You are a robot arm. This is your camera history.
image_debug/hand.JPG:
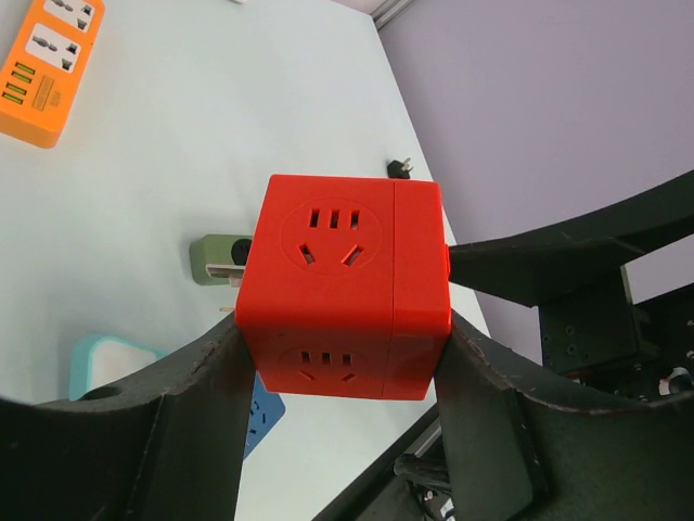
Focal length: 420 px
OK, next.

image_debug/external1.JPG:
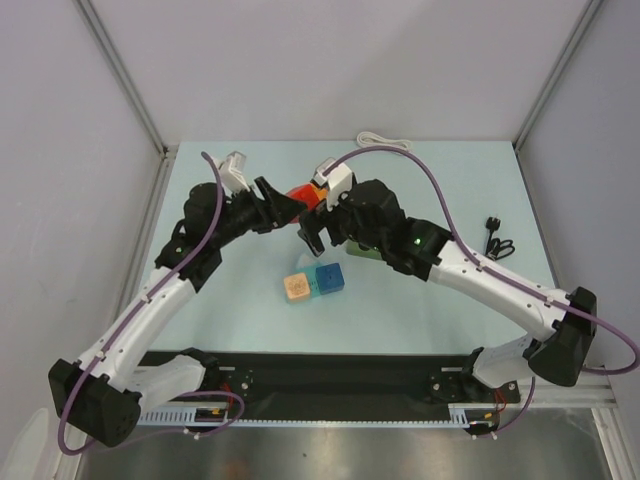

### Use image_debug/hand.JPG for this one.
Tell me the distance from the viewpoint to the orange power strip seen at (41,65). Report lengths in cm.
Around 34.9cm

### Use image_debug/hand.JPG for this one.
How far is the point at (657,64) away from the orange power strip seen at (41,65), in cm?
Around 76.4cm

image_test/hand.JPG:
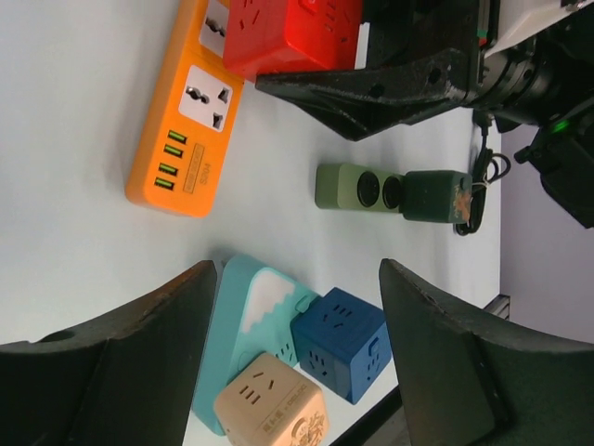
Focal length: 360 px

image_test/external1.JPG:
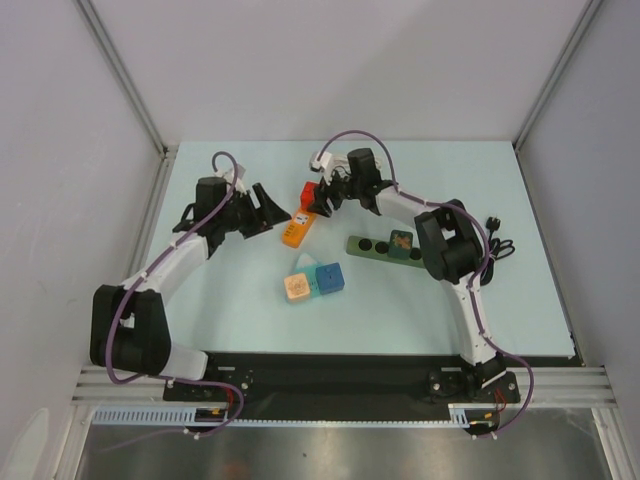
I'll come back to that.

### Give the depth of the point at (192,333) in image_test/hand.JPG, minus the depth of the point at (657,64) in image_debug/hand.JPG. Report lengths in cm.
-49.7cm

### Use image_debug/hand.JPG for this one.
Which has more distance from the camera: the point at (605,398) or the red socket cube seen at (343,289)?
The red socket cube seen at (343,289)

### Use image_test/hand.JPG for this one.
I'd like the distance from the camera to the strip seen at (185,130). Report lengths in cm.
Around 22.9cm

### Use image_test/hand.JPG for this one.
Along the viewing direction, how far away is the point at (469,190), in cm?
Around 40.7cm

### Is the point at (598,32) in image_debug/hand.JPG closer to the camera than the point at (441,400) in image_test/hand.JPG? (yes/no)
No

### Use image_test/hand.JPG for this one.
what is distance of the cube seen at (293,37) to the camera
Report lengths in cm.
Around 18.7cm

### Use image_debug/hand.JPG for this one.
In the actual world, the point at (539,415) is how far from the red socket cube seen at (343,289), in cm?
Around 6.0cm

